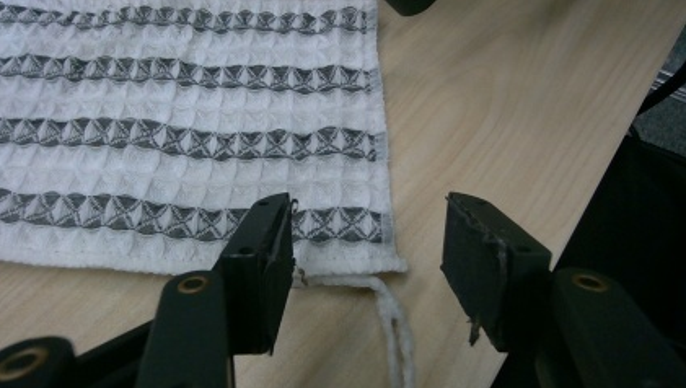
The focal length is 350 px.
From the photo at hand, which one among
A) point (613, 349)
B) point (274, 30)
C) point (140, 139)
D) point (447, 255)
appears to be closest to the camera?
point (613, 349)

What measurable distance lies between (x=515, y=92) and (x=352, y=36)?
0.08m

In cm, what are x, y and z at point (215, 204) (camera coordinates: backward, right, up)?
(-12.8, -4.6, -0.4)

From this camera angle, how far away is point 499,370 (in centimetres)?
10.7

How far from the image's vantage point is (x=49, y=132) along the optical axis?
0.476ft

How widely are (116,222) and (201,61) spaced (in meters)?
0.08

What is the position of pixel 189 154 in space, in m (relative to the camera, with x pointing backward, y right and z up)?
(-0.138, -0.060, 0.016)

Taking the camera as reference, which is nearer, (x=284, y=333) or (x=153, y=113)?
(x=284, y=333)

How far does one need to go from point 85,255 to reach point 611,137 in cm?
20.3

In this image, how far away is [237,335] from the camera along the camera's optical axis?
68 mm

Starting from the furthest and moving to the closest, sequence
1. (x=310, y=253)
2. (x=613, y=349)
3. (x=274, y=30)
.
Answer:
(x=274, y=30) → (x=310, y=253) → (x=613, y=349)

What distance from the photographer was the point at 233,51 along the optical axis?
0.16 meters

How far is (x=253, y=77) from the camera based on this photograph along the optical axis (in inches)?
6.05

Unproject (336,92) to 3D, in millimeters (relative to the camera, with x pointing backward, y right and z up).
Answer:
(-150, -3, 43)

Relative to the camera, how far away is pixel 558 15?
6.92 inches

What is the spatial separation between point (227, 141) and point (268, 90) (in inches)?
1.13

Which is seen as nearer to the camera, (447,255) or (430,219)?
(447,255)

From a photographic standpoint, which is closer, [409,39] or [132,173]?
[132,173]

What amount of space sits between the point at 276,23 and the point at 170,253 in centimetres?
11.5

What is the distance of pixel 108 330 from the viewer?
11.4cm

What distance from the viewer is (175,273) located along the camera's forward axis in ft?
0.38

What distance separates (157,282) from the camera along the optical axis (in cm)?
12.1

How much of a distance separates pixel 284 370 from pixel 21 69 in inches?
7.02
